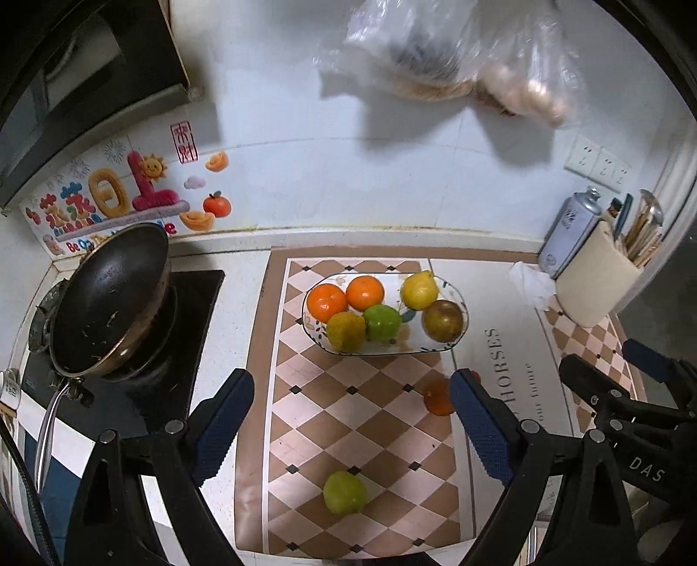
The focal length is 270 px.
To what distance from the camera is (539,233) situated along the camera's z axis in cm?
52.8

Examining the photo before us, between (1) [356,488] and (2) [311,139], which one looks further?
(2) [311,139]

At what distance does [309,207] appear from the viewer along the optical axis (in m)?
0.483

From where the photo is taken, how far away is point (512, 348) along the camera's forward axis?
412 mm

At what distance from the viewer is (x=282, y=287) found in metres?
0.480

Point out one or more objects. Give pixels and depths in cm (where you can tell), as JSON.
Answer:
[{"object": "lemon", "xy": [419, 290], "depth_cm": 40.7}, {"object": "beige utensil holder", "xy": [597, 283]}, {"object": "brown fruit", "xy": [443, 320], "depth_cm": 37.2}, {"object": "black wok", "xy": [109, 301]}, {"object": "oval glass plate", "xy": [453, 344]}, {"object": "spray can", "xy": [566, 231], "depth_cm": 42.9}]

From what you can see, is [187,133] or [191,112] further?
[187,133]

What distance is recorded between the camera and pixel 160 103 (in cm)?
20.8

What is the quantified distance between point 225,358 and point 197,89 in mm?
409

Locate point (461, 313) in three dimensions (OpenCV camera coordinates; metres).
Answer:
(0.170, 0.027, 0.386)

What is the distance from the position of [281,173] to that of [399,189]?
212 millimetres

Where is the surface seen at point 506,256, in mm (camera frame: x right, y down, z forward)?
(368, -93, 553)

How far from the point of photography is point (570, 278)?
1.436ft

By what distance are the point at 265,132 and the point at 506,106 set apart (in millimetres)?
367

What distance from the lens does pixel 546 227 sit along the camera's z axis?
510 mm

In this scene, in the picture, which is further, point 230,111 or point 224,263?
point 224,263

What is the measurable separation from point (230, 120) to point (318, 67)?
0.524ft

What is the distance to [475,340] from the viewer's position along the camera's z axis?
42.2 centimetres
